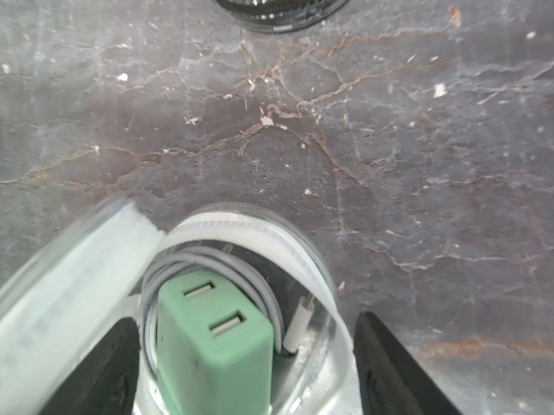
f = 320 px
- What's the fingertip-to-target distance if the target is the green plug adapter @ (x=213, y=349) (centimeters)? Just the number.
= 1.0
